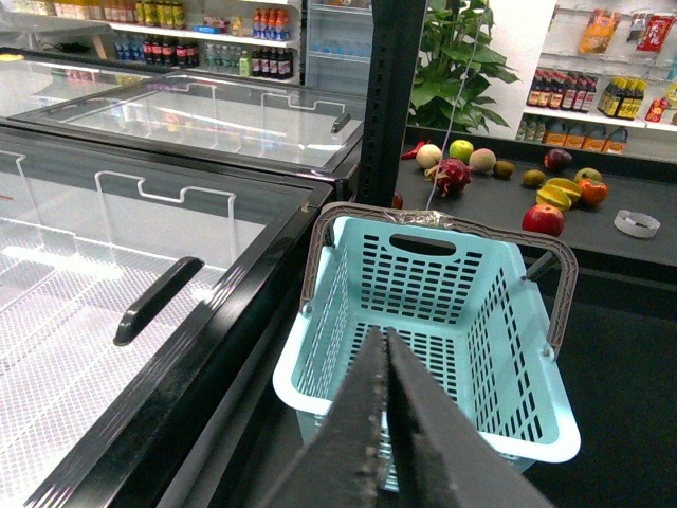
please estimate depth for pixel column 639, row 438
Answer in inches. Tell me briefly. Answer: Roughly 23.6 inches.
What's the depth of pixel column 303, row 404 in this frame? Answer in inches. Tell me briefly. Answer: Estimated at 15.1 inches.
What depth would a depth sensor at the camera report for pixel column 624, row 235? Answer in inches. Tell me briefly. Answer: Approximately 44.3 inches.
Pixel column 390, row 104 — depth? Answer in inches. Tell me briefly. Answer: I'd estimate 31.2 inches.
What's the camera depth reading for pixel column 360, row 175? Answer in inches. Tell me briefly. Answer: It's 34.2 inches away.
